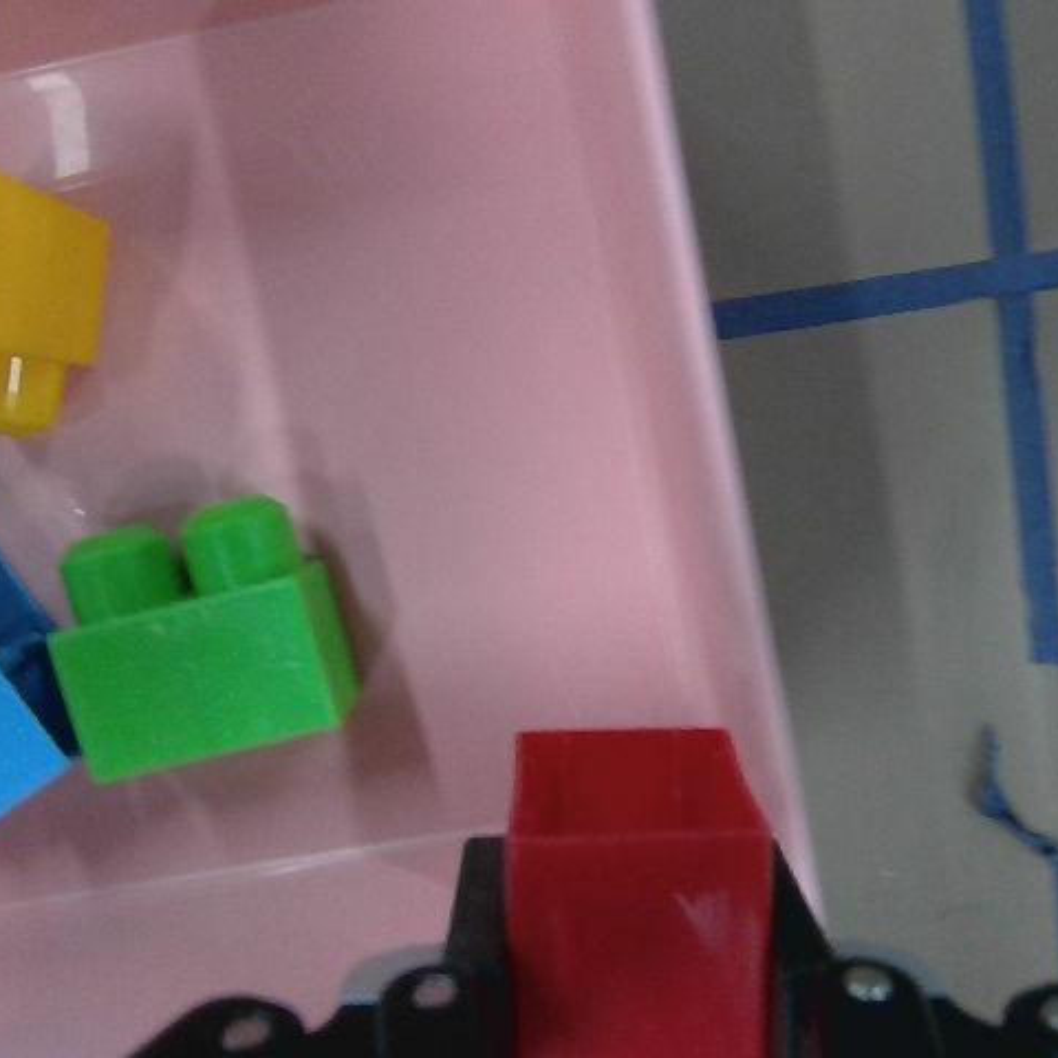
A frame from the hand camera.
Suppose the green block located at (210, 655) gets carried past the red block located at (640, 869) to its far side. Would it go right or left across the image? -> right
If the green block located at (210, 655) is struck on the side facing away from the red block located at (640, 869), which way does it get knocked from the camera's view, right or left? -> right
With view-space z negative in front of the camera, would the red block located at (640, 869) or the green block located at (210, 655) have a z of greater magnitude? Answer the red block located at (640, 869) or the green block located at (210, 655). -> the green block
